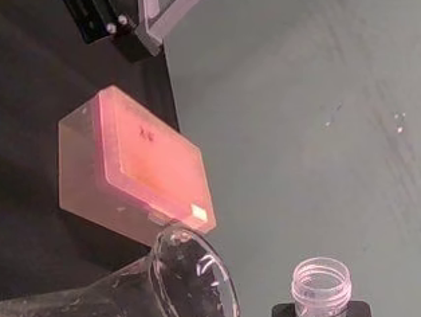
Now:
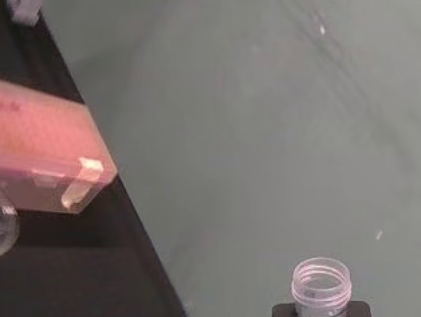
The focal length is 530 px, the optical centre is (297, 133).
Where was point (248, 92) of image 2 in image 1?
[309, 161]
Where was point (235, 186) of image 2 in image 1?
[267, 247]
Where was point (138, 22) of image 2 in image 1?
[220, 58]
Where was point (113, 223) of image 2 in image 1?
hidden
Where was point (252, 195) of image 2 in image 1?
[282, 262]
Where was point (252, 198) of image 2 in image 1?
[281, 265]
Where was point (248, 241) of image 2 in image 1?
[264, 306]
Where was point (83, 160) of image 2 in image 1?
[194, 207]
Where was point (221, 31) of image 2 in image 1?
[300, 96]
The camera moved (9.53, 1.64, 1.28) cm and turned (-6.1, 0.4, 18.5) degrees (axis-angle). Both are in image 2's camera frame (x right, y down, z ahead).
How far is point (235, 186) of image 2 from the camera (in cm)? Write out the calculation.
In image 1: (267, 247)
Lens distortion: small
Without the rotation = (267, 247) rotated by (6.1, -0.4, -18.5) degrees = (292, 194)
Disparity in x = 292 - 235 = 57 px
Pixels from centre = 292 - 297 = -5 px
Depth = (focal length * move right - pixels from centre * move ahead) / disparity = (530 * 9.53 - (-5) * 1.28) / 57 = (5050.9 - (-6.4)) / 57 = 5057.3 / 57 = 88.7 cm
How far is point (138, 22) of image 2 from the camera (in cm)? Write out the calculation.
In image 1: (220, 58)
Lens distortion: small
Without the rotation = (220, 58) rotated by (6.1, -0.4, -18.5) degrees = (185, 30)
Disparity in x = 185 - 138 = 47 px
Pixels from centre = 185 - 297 = -112 px
Depth = (focal length * move right - pixels from centre * move ahead) / disparity = (530 * 9.53 - (-112) * 1.28) / 47 = (5050.9 - (-143.36)) / 47 = 5194.26 / 47 = 110.5 cm
